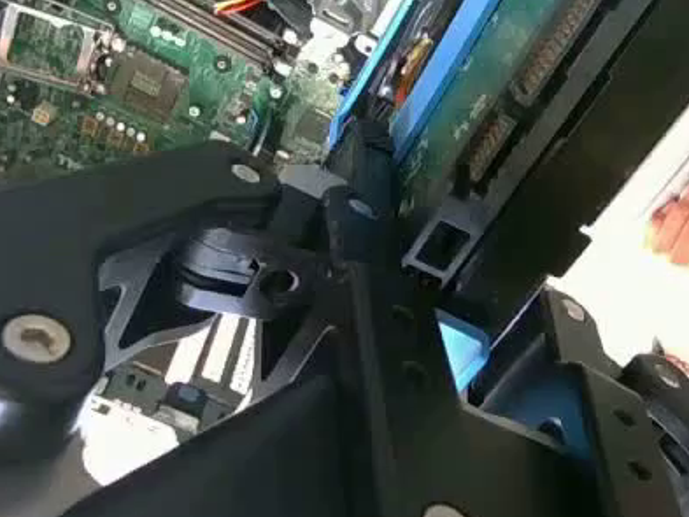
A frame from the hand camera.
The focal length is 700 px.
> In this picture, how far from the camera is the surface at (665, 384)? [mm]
111 millimetres
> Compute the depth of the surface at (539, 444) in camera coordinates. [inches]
3.4 inches
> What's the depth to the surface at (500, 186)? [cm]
11.2 centimetres
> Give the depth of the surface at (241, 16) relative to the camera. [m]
0.422 metres
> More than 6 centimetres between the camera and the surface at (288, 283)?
Yes
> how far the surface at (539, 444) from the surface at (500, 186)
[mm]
43 millimetres
